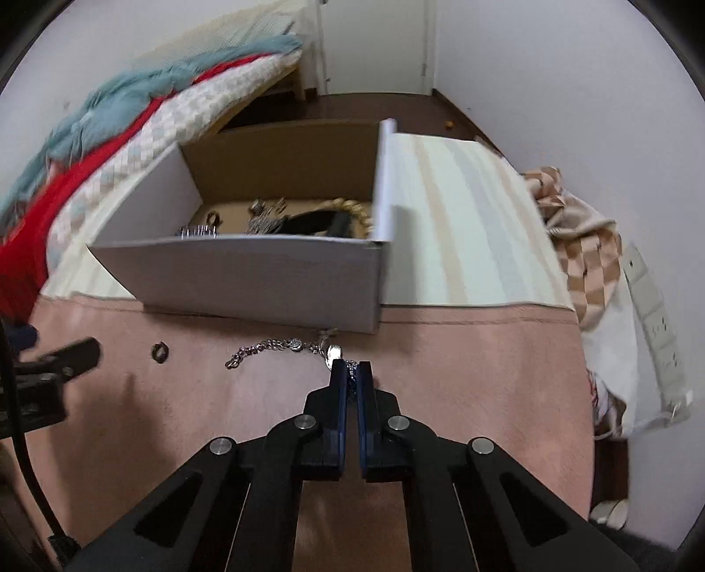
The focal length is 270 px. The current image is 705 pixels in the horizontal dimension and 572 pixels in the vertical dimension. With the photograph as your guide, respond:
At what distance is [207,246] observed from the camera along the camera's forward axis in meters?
0.09

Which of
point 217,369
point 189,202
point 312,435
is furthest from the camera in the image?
point 189,202

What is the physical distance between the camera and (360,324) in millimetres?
134

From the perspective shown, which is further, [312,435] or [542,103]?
[542,103]

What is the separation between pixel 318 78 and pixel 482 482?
2.39 meters

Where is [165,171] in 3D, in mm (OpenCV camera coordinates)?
(-146, -101, 161)

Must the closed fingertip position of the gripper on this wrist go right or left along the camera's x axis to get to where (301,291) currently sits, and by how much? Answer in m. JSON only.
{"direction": "left", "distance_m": 0.022}

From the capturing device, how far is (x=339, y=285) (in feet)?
0.35

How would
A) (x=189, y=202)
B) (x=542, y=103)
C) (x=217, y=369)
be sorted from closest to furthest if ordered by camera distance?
(x=217, y=369) → (x=189, y=202) → (x=542, y=103)

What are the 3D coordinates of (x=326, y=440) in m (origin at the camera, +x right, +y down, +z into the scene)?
(-0.007, 0.040, 0.070)

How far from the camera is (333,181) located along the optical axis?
0.628 feet

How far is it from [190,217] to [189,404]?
0.16 metres

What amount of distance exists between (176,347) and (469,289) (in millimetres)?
185

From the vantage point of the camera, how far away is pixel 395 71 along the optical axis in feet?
5.05

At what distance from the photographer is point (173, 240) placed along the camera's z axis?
0.09 m

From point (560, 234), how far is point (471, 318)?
54.5 centimetres

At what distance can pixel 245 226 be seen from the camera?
194 mm

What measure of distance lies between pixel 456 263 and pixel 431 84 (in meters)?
2.32

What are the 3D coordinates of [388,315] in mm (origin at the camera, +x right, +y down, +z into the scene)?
(21, 9, 149)

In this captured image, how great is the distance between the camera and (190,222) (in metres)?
0.20

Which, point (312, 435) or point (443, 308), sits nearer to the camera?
point (312, 435)

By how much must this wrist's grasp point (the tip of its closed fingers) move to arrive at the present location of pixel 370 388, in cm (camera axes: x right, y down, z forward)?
(0.6, -0.4, -3.5)

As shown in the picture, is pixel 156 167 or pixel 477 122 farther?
pixel 477 122

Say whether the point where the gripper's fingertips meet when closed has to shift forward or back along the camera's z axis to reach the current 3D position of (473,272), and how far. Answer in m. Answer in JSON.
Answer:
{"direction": "forward", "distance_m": 0.033}

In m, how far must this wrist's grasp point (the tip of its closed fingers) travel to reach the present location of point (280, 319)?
0.05

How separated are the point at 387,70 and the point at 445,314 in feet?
7.49

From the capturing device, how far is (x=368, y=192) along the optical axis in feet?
0.64
